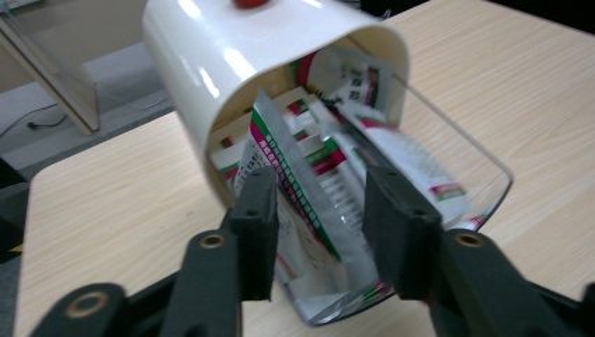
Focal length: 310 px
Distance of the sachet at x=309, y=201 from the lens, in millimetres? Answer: 101 mm
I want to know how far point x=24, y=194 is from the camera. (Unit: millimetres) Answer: 1290 mm
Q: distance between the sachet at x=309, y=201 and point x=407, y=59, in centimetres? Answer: 11.6 cm
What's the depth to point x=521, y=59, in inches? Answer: 17.2 in
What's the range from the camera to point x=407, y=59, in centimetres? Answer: 17.0 cm
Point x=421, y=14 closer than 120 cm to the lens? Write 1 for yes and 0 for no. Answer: 1
